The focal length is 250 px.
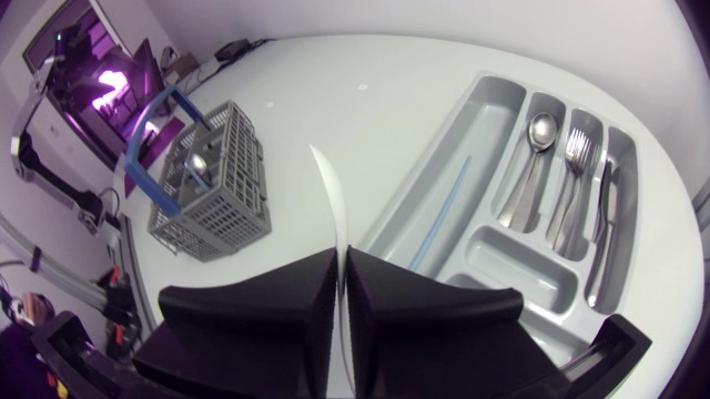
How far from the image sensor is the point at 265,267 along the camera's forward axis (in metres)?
0.32

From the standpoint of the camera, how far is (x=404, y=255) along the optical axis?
0.871 feet

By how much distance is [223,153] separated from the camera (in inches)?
11.34

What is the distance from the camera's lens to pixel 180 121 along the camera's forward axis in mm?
801

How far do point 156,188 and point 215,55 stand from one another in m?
1.24

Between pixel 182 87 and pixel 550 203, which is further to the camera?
pixel 182 87

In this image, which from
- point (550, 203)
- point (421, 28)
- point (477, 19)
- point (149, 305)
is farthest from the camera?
point (421, 28)

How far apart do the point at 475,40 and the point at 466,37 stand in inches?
0.96

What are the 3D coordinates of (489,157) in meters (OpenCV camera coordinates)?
(0.194, -0.039, 0.297)

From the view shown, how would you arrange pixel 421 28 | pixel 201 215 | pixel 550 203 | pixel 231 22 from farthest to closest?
pixel 231 22, pixel 421 28, pixel 201 215, pixel 550 203

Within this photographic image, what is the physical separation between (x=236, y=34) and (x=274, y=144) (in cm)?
113.4

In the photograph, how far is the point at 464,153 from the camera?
31.4cm

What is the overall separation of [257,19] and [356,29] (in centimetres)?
56.0

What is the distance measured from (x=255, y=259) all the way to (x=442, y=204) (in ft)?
0.84

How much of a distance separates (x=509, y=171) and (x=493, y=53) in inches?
13.67

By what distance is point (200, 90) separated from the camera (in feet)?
3.13

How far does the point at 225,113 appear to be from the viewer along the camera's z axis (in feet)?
1.40

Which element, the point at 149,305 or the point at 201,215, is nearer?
the point at 201,215

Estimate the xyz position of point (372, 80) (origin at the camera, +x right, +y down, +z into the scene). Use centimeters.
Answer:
(5.7, -22.3, 49.3)

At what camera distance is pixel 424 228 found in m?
0.28

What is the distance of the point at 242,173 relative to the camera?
0.32 metres

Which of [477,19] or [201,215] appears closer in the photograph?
[201,215]

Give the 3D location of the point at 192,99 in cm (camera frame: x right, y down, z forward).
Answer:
(-67.4, -38.8, 92.2)
